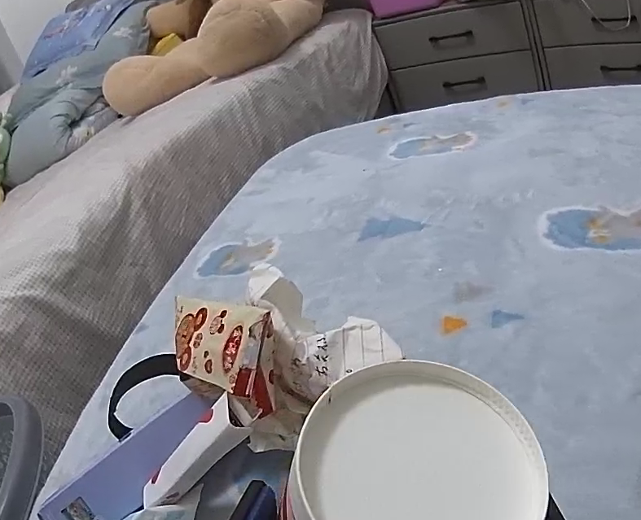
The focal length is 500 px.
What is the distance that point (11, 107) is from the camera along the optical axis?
5.192 ft

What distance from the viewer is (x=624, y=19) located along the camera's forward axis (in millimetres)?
1079

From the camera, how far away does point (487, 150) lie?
1.405 feet

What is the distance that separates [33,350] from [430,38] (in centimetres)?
129.6

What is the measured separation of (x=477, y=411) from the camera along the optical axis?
95mm

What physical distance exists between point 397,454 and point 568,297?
200 millimetres

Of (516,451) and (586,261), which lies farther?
(586,261)

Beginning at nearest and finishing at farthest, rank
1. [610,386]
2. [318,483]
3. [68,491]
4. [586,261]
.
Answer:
[318,483]
[610,386]
[68,491]
[586,261]

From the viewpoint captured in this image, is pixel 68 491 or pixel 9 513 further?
pixel 9 513

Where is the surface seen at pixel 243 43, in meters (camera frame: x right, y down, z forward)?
(-0.177, -0.477, 1.015)

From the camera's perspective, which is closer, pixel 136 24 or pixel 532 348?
pixel 532 348

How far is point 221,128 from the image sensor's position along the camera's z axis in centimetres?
86.9

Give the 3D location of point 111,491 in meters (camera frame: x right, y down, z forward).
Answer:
(-0.109, 0.109, 0.216)

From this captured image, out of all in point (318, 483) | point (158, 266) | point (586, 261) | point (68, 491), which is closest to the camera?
point (318, 483)

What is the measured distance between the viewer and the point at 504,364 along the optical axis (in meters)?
0.228

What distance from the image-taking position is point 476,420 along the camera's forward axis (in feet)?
0.307

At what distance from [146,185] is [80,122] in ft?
3.339

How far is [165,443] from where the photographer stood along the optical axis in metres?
0.223

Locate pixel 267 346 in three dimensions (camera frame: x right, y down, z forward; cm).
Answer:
(-2.0, 3.2, 18.8)

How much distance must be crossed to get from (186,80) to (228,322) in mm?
1231

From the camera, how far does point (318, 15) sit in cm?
132.4

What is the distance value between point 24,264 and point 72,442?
1.143ft

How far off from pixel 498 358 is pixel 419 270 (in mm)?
96
